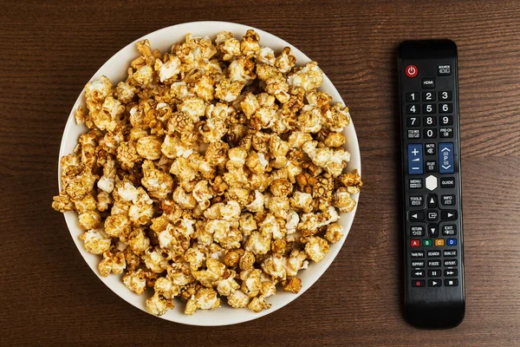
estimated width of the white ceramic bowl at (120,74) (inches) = 8.6
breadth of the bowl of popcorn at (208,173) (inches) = 8.6
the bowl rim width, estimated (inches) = 8.6
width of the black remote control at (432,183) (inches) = 1.7
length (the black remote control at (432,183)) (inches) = 8.7
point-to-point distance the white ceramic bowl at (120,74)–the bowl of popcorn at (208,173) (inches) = 3.9
